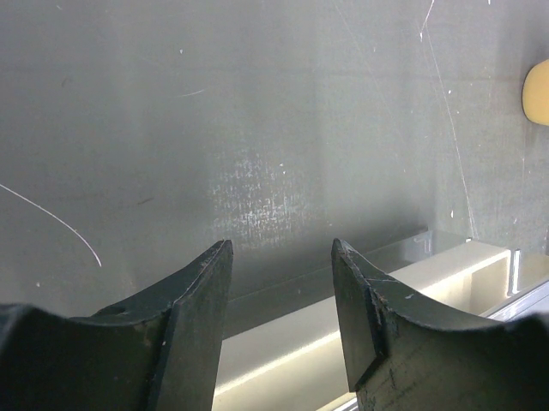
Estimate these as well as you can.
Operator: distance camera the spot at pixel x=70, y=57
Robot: Around 0.148 metres
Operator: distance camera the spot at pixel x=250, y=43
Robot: Around 0.187 metres
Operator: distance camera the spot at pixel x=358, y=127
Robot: Around 0.234 metres
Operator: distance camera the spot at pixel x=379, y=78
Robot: Around 0.237 metres
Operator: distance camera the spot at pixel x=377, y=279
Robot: Around 0.098 metres
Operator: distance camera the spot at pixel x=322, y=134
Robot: Around 0.220 metres
